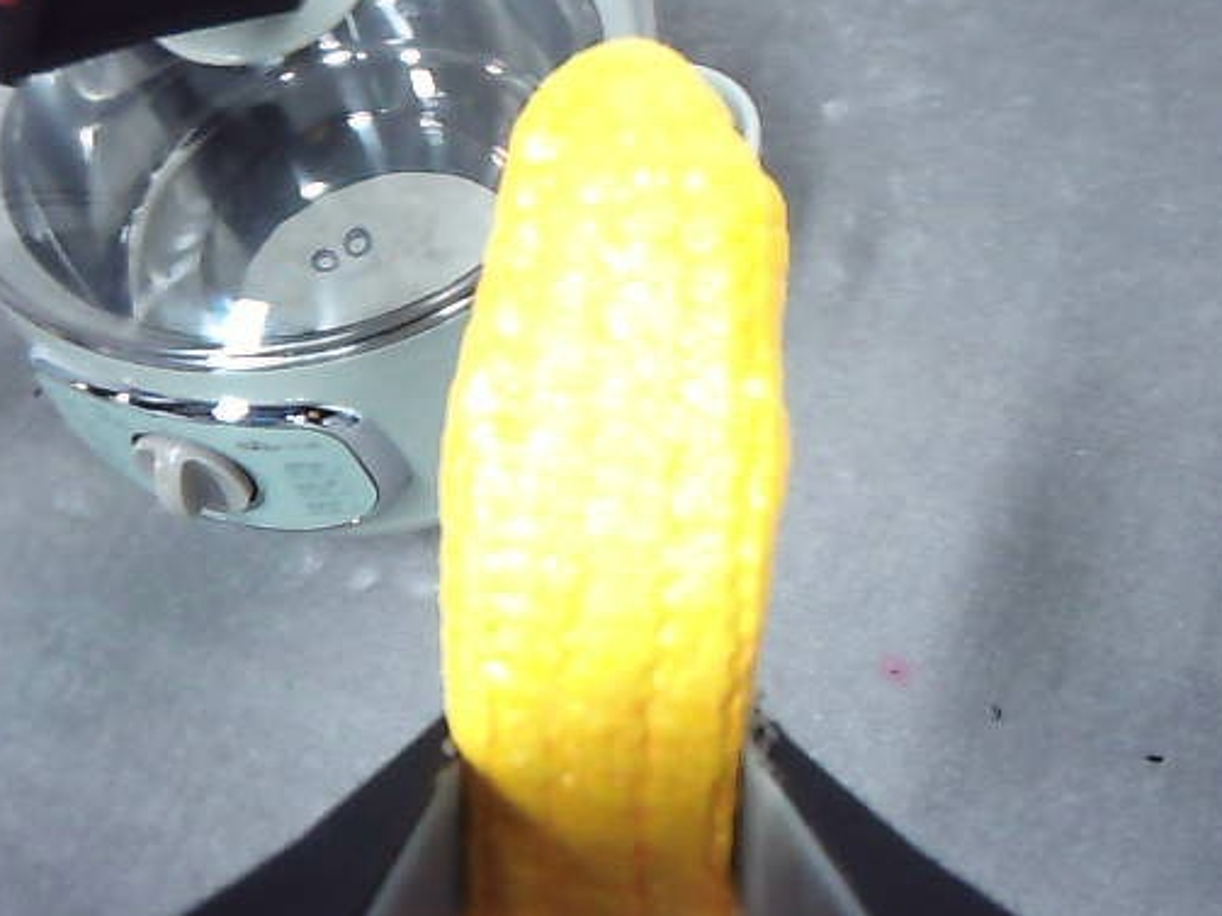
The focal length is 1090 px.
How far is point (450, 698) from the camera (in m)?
0.116
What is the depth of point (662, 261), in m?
0.107
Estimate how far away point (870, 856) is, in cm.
9.7
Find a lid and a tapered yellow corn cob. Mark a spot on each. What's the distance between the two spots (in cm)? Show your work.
Lid: at (176, 212), depth: about 43.4 cm
Tapered yellow corn cob: at (613, 438), depth: about 10.7 cm
Difference in the image plane: about 20.9 cm
Depth difference = 43.4 - 10.7 = 32.7 cm
Straight-line distance = sqrt(difference in the image plane^2 + depth difference^2) = sqrt(20.9^2 + 32.7^2) = 38.8 cm
